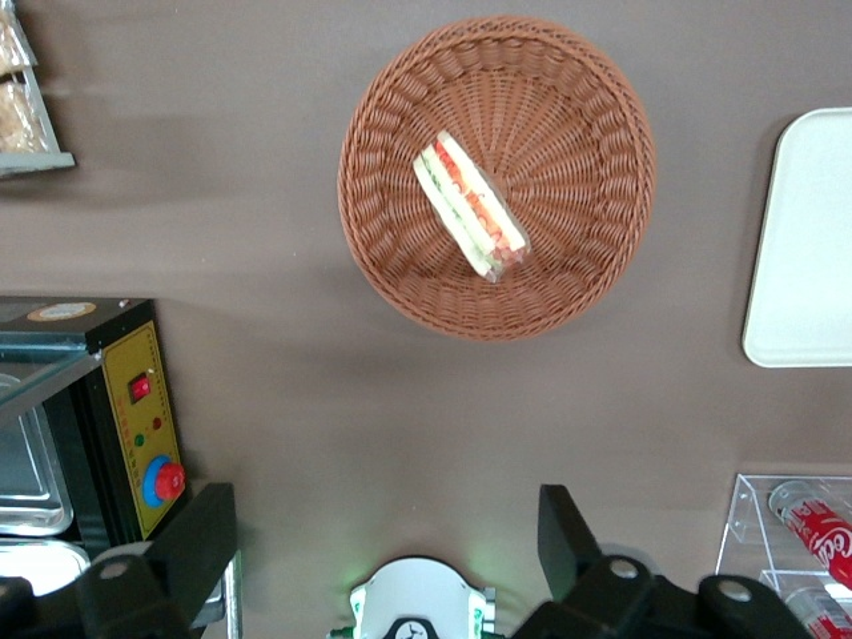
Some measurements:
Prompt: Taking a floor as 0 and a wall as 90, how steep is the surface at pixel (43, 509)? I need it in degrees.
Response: 9 degrees

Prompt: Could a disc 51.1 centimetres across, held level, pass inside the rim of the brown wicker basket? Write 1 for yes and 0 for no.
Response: 0

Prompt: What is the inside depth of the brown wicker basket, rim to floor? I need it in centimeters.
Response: 4.2 centimetres

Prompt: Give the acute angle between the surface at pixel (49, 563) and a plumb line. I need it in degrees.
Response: 87 degrees

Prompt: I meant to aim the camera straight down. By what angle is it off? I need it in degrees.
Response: 19 degrees

